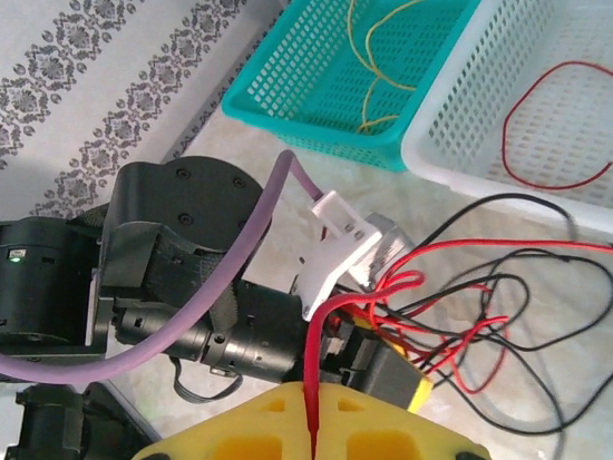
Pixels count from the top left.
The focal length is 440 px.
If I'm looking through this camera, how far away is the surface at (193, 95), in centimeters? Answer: approx. 79.3 centimeters
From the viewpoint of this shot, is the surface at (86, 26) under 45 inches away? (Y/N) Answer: Y
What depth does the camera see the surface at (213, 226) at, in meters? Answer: approx. 0.189 meters
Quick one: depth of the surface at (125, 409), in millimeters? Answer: approx. 522 millimeters
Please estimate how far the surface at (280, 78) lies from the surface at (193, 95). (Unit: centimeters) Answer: approx. 26.0 centimeters
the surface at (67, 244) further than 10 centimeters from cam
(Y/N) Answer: Y
